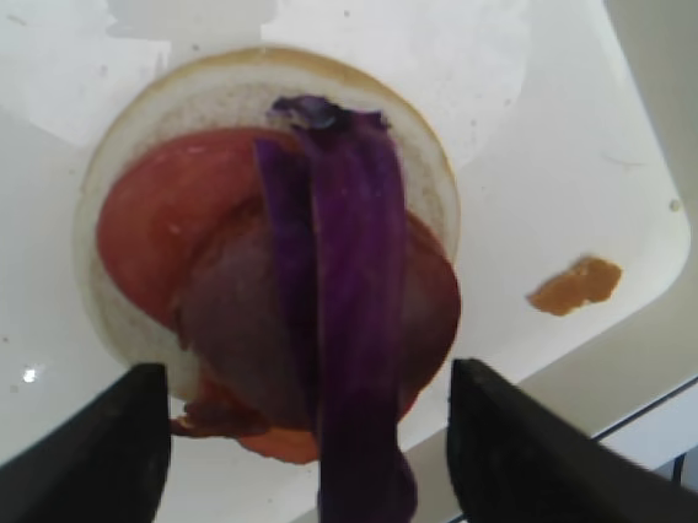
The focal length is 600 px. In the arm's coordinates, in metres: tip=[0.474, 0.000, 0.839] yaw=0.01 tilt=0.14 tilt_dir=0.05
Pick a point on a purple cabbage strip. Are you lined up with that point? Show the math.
Purple cabbage strip: at (347, 343)
Going straight down, the gripper lands at: (311, 405)
Error right in the image ~ 0.005 m
Error up in the image ~ 0.019 m
Image right, in the arm's axes = (cos(yaw), sin(yaw)) = (cos(0.01), sin(0.01)) = (1.000, 0.010)
Image up, in the arm's axes = (-sin(yaw), cos(yaw)) = (-0.010, 1.000)
Move = error right * image right + error up * image up = 0.005 * (1.000, 0.010) + 0.019 * (-0.010, 1.000) = (0.005, 0.019) m
New position = tip + move = (0.474, 0.000) + (0.005, 0.019) = (0.479, 0.019) m
Length of the move = sqrt(0.005**2 + 0.019**2) = 0.01965 m
Lined up (within 0.02 m)? 0.01965 < 0.02, so yes
